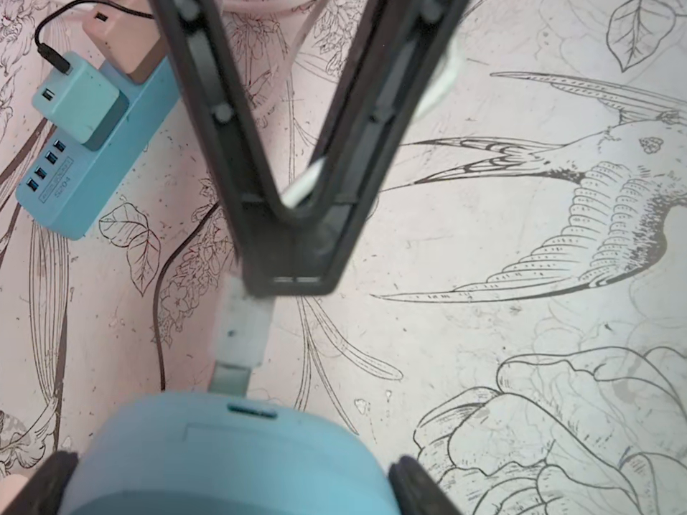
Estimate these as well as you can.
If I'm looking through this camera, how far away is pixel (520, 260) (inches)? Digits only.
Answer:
10.1
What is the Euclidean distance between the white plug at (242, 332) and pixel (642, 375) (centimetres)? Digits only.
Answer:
20.5
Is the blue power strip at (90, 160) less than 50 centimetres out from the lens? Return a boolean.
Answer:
True
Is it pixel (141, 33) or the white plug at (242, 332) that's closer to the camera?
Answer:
white plug at (242, 332)
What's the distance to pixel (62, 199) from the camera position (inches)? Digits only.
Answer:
11.1
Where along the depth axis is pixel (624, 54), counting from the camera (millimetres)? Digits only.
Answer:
270
